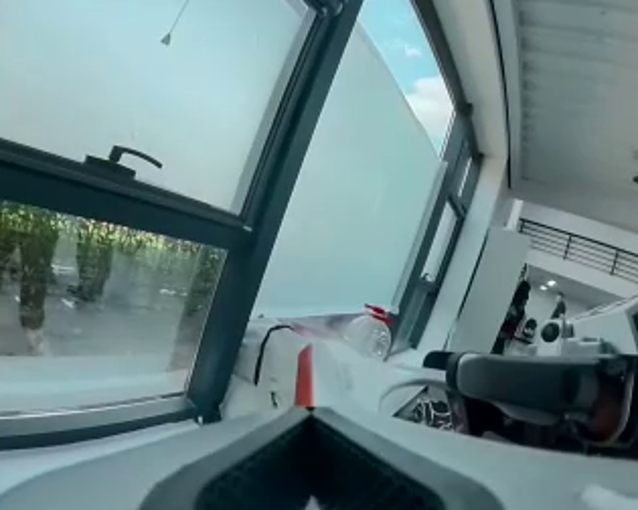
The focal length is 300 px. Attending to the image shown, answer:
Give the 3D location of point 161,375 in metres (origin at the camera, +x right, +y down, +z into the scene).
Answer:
(-0.540, 0.417, 0.938)

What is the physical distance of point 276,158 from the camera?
0.905 metres

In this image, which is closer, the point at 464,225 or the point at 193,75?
the point at 193,75

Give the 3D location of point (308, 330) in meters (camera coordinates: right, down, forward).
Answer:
(-0.049, 0.380, 1.496)

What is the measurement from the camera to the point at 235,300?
937 millimetres

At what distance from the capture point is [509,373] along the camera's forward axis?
5.98 inches

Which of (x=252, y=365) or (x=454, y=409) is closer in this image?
(x=454, y=409)

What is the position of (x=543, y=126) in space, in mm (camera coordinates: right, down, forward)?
(2153, -1224, 2424)

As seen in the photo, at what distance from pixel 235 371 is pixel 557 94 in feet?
9.705

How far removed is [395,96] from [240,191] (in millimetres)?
1084

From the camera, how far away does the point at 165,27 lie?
588mm

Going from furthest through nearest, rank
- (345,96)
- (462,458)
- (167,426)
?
1. (345,96)
2. (167,426)
3. (462,458)

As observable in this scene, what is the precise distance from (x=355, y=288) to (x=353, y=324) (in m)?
0.211

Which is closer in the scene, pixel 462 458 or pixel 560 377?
pixel 462 458

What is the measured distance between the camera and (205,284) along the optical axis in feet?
3.228

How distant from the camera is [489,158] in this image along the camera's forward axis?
3.014 m

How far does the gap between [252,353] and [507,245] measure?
9.075ft

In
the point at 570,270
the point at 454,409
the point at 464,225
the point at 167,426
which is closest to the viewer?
the point at 454,409

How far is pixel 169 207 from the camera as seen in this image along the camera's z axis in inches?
27.03

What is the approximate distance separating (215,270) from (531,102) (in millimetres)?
2873

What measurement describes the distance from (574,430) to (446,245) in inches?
120.40

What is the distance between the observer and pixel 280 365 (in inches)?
40.66

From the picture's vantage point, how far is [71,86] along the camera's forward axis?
0.487m
